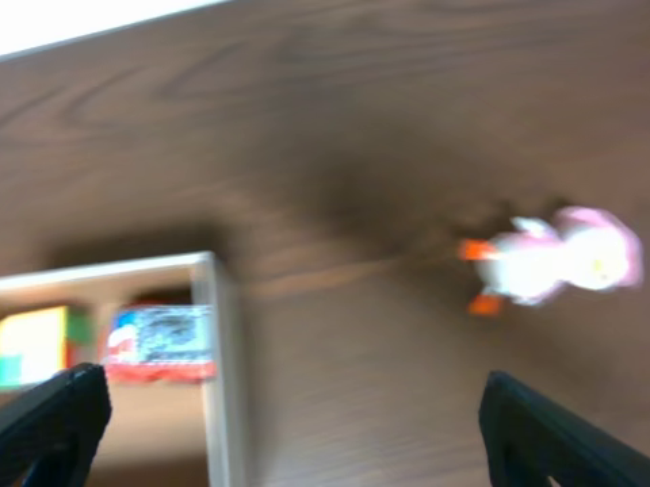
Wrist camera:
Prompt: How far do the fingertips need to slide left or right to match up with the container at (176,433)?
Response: left: 3.6 inches

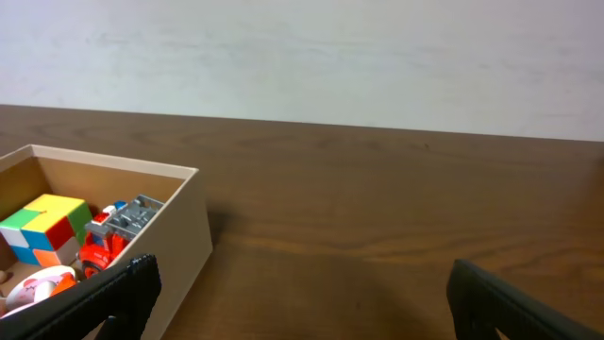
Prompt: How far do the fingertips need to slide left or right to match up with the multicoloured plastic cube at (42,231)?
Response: left: 9.0 inches

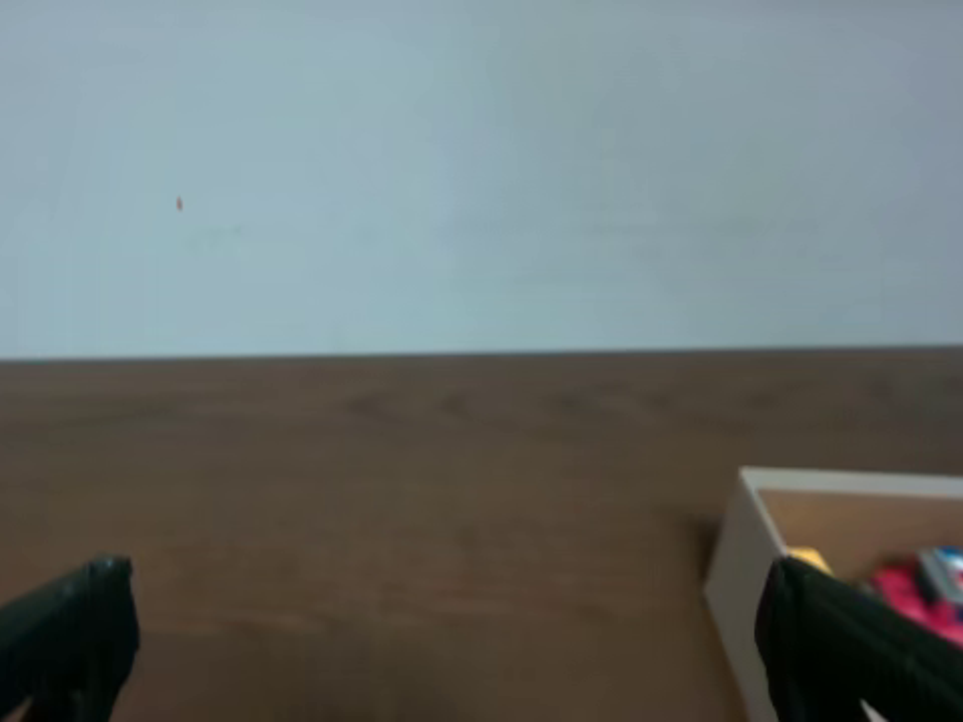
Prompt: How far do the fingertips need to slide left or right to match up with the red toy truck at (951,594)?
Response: right: 10.9 inches

